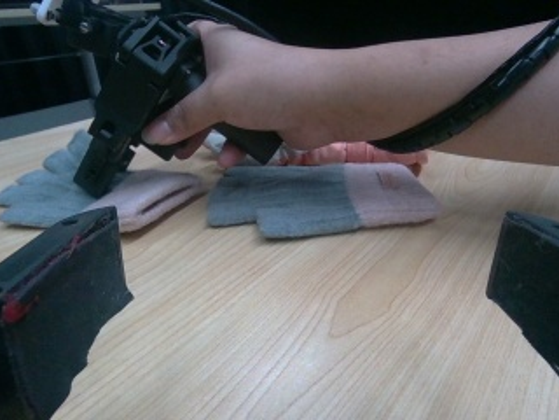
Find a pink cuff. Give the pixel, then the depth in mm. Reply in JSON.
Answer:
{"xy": [392, 196], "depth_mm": 264}

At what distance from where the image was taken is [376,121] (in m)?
0.223

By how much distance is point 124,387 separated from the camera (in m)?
0.151

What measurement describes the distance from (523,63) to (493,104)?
21 millimetres

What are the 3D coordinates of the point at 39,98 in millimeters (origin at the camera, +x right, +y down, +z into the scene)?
(-1129, -521, 1743)

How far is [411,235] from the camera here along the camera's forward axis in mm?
243

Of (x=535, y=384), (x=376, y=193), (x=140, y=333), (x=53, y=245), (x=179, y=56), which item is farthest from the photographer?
(x=376, y=193)

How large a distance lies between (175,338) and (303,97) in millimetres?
145

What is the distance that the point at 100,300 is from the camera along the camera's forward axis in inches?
3.21

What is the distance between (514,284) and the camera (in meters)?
0.085

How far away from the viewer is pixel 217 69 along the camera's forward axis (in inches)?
9.05

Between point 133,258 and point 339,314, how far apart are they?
128 millimetres

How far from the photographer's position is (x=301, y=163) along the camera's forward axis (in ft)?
1.078

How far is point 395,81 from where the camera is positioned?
8.18 inches

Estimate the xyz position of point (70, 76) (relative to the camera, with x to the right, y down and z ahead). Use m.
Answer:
(-1.000, -0.640, 1.782)

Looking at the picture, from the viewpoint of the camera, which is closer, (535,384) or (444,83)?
(535,384)

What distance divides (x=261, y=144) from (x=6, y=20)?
1175 mm

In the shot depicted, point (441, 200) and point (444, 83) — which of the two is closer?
point (444, 83)
